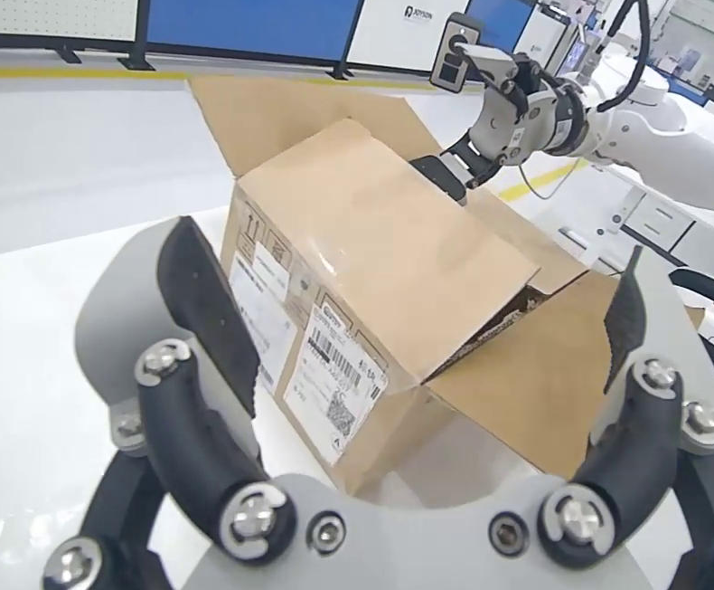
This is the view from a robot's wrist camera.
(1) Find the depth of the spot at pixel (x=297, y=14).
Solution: The camera is 263.7 cm from the spot at pixel (x=297, y=14).
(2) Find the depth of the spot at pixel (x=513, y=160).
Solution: The camera is 35.5 cm from the spot at pixel (x=513, y=160).
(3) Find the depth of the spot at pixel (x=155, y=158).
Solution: The camera is 178.4 cm from the spot at pixel (x=155, y=158).
